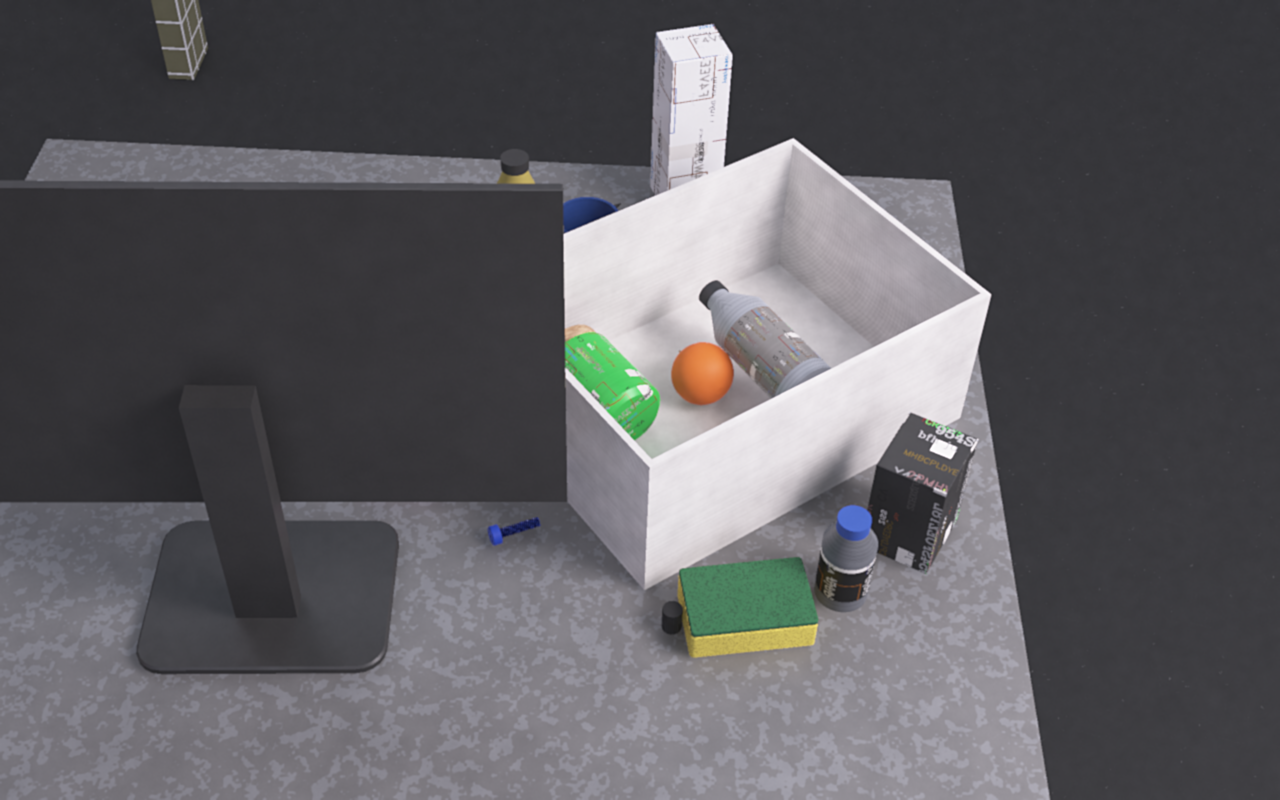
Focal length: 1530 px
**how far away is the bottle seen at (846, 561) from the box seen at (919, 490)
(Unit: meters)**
0.1 metres

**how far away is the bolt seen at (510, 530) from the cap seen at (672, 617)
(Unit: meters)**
0.2 metres

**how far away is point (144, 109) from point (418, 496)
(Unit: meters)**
2.0 metres

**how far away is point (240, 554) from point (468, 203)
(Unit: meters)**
0.4 metres

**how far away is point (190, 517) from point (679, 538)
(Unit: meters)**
0.5 metres

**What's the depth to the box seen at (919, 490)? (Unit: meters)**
1.4 metres

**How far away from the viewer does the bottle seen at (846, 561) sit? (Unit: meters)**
1.4 metres

